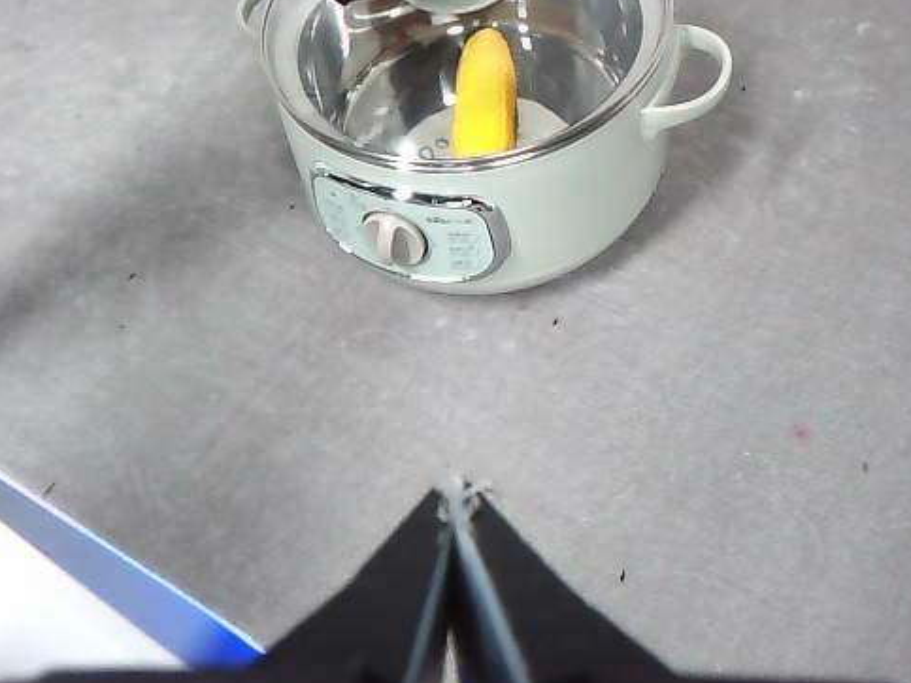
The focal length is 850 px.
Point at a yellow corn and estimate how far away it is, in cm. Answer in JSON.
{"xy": [487, 87], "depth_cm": 54.9}
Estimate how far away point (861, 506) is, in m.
0.461
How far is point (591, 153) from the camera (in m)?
0.453
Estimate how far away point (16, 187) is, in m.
0.649
